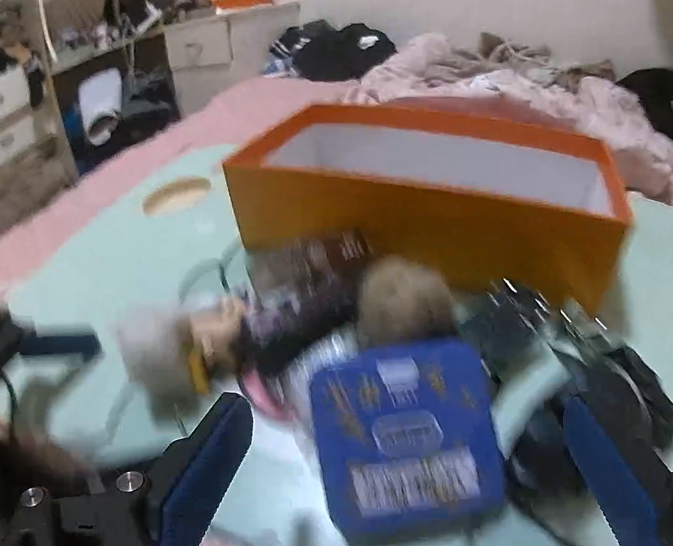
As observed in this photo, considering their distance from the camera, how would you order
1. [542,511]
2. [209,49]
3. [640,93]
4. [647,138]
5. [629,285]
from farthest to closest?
[209,49], [640,93], [647,138], [629,285], [542,511]

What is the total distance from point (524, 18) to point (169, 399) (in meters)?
1.357

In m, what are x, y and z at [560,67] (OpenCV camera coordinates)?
(0.632, -0.622, 0.941)

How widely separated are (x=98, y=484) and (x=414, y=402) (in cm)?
12.3

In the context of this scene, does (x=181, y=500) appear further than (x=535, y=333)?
No

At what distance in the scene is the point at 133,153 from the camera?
948 mm

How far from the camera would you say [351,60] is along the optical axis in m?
1.204

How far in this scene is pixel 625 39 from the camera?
0.843 meters

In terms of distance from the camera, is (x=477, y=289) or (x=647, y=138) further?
(x=647, y=138)

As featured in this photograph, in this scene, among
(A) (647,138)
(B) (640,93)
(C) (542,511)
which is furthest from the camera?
(B) (640,93)

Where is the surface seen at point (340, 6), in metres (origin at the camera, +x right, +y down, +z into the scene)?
(-0.031, -1.003, 1.284)

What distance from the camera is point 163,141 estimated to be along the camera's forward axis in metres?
0.976

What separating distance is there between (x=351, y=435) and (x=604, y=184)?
21.6 cm

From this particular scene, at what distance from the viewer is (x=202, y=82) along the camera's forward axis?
4.411 ft

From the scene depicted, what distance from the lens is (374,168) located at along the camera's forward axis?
32.8 cm

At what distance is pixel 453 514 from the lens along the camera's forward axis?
0.114m

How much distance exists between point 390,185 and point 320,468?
0.449 ft

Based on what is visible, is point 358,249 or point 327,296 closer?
point 327,296

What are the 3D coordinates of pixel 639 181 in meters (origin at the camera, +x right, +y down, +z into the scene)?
(0.487, -0.158, 0.510)

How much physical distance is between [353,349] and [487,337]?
0.191 ft

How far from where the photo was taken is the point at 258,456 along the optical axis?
158mm

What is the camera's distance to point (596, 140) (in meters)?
0.233

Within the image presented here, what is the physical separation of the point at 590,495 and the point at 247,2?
66.20 inches
